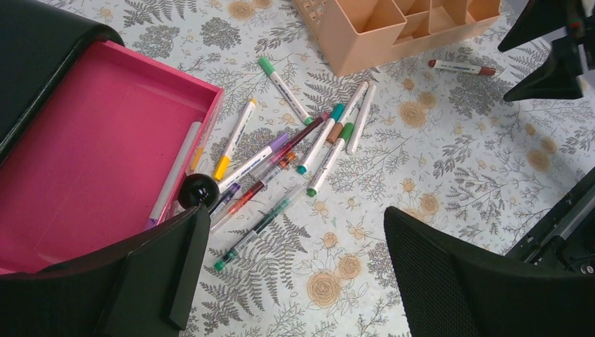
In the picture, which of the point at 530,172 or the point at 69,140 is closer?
the point at 69,140

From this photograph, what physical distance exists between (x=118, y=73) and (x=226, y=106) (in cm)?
17.4

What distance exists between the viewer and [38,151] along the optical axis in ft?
0.697

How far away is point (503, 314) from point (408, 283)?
54 mm

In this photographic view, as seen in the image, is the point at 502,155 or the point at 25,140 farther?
the point at 502,155

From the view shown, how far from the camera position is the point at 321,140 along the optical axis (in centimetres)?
41.2

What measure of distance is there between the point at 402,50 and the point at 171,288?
48.5 centimetres

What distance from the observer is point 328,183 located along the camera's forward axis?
0.401 m

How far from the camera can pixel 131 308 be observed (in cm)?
8.1

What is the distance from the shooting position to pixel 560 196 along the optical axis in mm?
463

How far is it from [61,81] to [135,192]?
9.0cm

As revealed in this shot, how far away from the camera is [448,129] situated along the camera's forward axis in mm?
468

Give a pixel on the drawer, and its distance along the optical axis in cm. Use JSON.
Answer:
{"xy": [91, 154], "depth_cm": 22.9}

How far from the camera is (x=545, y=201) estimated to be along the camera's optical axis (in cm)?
45.5

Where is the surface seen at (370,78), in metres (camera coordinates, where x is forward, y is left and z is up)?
(0.475, -0.112, 0.147)

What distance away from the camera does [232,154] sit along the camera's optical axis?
0.386 metres

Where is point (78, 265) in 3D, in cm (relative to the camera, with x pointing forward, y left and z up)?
(7.5, 5.6, -2.3)

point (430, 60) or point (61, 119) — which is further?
point (430, 60)
